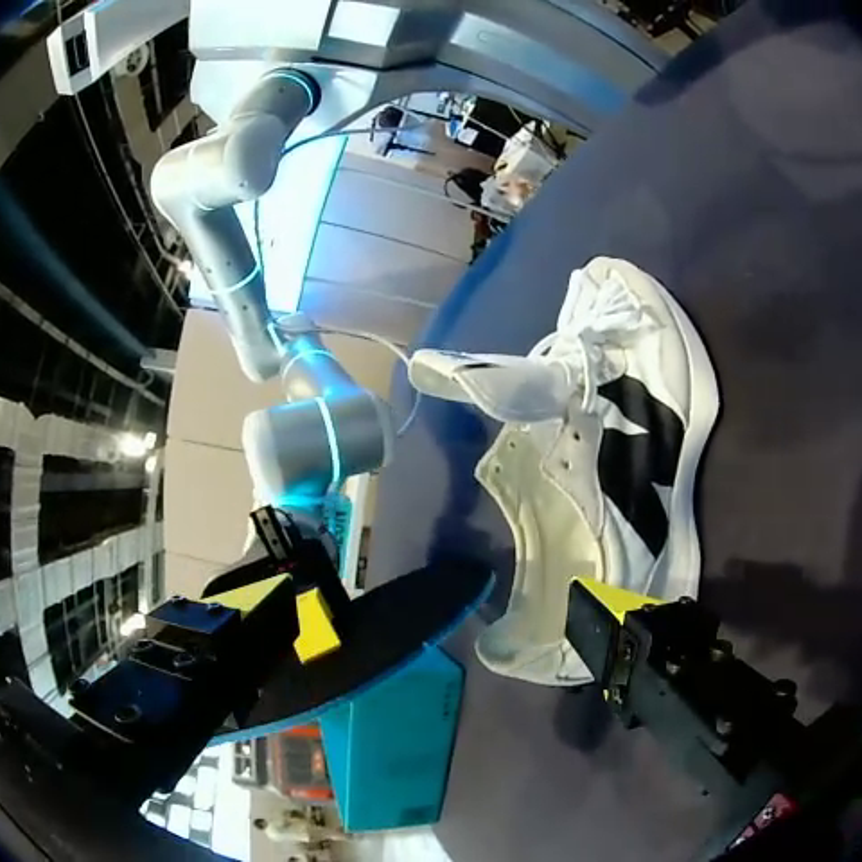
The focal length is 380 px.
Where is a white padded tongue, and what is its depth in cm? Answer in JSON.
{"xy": [510, 387], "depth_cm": 16.4}
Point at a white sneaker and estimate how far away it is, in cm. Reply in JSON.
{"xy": [609, 408], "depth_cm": 18.6}
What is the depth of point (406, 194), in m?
2.41
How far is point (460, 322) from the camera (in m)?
0.65
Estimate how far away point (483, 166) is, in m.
2.28
